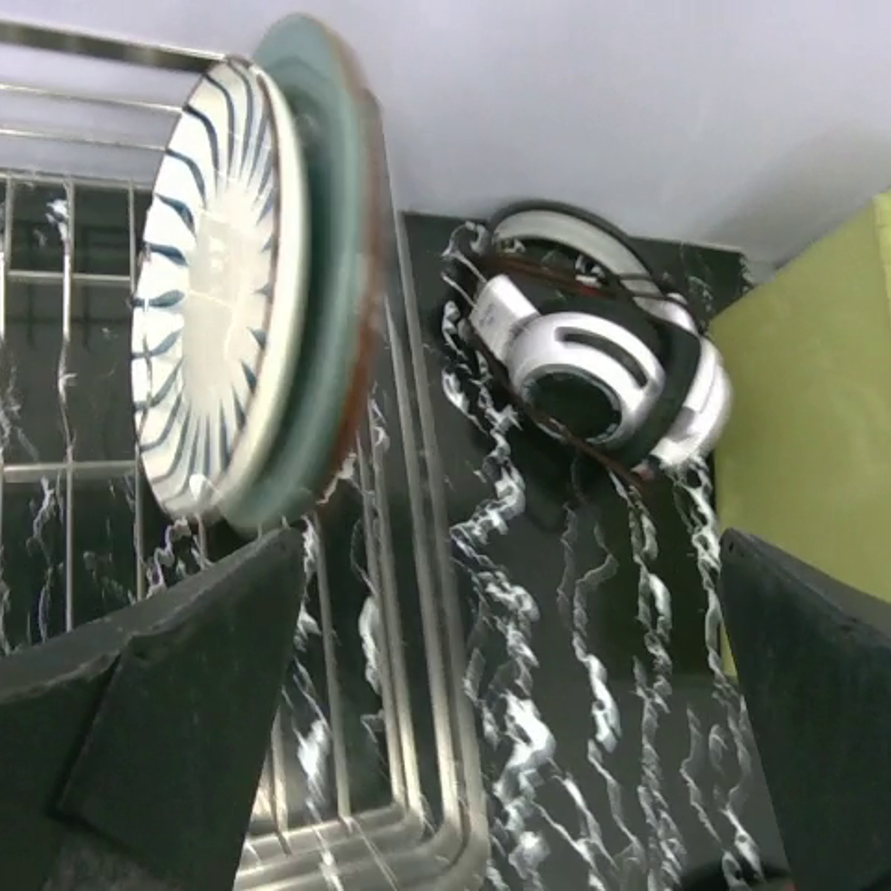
If the pale plate at x=221, y=279 were knocked straight sideways toward the closer of the photo's left and right edges, which edge would it head for, left or right?
Answer:
left
Would cropping away the left half of the photo leave the part of the teal plate at x=299, y=54 in it?
Answer:
no
